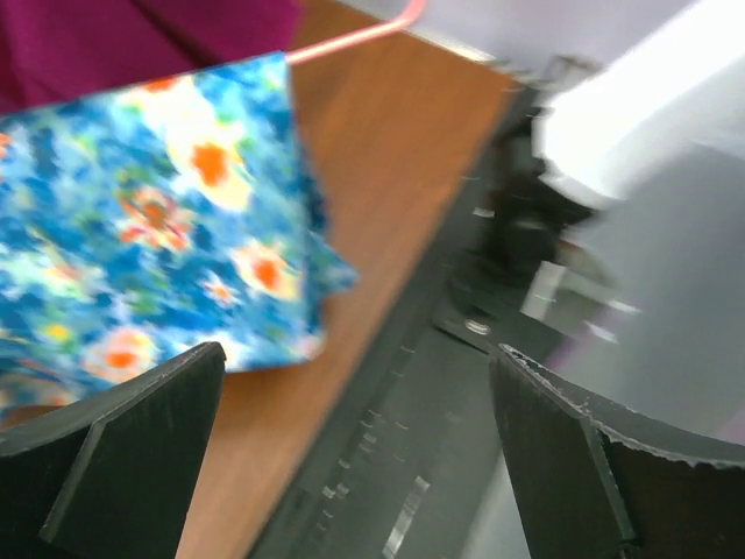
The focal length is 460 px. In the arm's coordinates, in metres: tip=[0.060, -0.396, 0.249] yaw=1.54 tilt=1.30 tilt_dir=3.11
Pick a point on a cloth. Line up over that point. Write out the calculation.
Cloth: at (190, 151)
Going straight down, the gripper lands at: (361, 445)
Error right in the picture ≈ -0.073 m
Error up in the picture ≈ 0.092 m
Picture right, in the arm's axes = (cos(yaw), sin(yaw)) = (cos(1.54), sin(1.54)) = (0.031, 1.000)
Picture up, in the arm's axes = (-sin(yaw), cos(yaw)) = (-1.000, 0.031)
Move = error right × picture right + error up × picture up = -0.073 × (0.031, 1.000) + 0.092 × (-1.000, 0.031) = (-0.094, -0.070) m
New position = tip + move = (0.060, -0.396) + (-0.094, -0.070) = (-0.034, -0.466) m
Distance to move = √((-0.094)² + (-0.070)²) = 0.117 m
Lined up before moving (within 0.02 m)? 0.117 ≥ 0.02, so no
